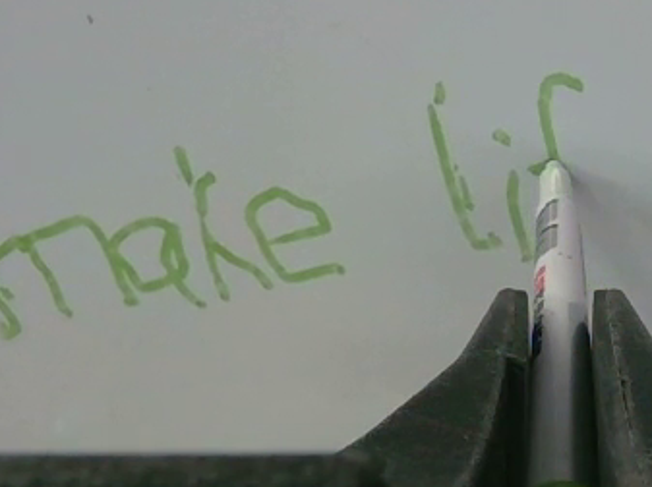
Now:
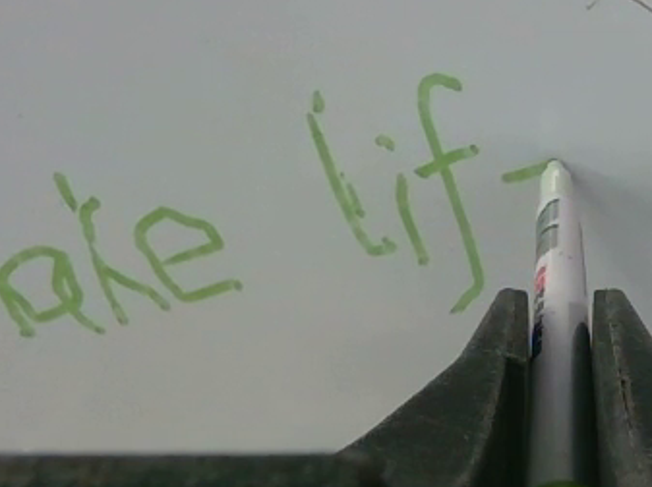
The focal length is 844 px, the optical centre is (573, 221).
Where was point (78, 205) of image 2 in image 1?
[194, 179]
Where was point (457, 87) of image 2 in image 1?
[579, 88]
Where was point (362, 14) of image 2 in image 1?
[493, 9]
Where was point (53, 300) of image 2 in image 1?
[159, 271]
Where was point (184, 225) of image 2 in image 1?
[295, 206]
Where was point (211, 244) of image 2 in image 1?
[319, 227]
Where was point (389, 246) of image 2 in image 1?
[494, 241]
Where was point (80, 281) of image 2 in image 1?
[187, 254]
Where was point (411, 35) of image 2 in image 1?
[539, 33]
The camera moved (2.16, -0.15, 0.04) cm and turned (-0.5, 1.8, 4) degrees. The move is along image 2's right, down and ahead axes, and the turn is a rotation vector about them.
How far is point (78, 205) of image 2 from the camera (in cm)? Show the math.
Match in image 1: (194, 179)
Lens distortion: small
Without the rotation = (194, 179) rotated by (0.5, -1.8, -4) degrees = (159, 199)
Parallax in x = 159 - 78 = 81 px
Pixels from centre = 159 - 573 = -414 px
Depth = (focal length * move right - pixels from centre * move ahead) / parallax = (844 * 2.16 - (-414) * 0.04) / 81 = (1823.04 - (-16.56)) / 81 = 1839.6 / 81 = 22.7 cm
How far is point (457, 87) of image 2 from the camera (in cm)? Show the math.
Match in image 1: (579, 88)
Lens distortion: small
Without the rotation = (579, 88) rotated by (0.5, -1.8, -4) degrees = (543, 81)
Parallax in x = 543 - 457 = 86 px
Pixels from centre = 543 - 573 = -30 px
Depth = (focal length * move right - pixels from centre * move ahead) / parallax = (844 * 2.16 - (-30) * 0.04) / 86 = (1823.04 - (-1.2)) / 86 = 1824.24 / 86 = 21.2 cm
